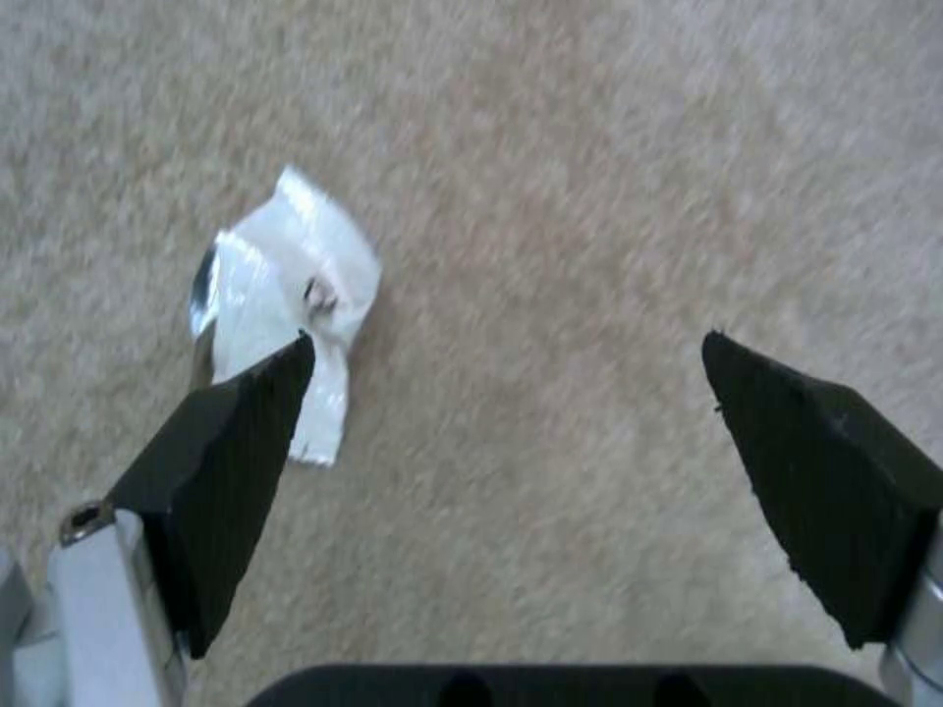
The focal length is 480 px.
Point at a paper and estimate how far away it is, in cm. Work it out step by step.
Location: (286, 294)
Opposite edges: (192, 289), (359, 329)
Size in the image = sqrt((359 - 192)^2 + (329 - 289)^2) = 172 px
Real size ≈ 5.5 cm
Distance = focal length * real size / size in the image = 480 * 5.5 / 172 = 15.3 cm
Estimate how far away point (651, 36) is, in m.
0.272
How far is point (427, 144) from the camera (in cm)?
22.4
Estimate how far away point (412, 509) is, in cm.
17.3
